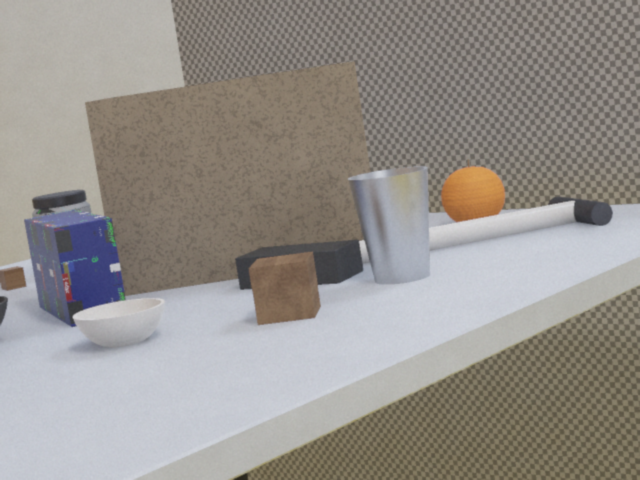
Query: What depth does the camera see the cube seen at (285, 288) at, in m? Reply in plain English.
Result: Depth: 1.2 m.
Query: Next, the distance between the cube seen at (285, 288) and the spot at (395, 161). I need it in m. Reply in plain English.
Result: Straight line: 0.8 m.
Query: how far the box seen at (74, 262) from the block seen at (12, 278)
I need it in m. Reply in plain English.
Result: Roughly 0.4 m.
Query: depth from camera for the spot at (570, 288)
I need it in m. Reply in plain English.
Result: About 1.2 m from the camera.
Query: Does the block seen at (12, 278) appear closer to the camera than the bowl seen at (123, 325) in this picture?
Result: No
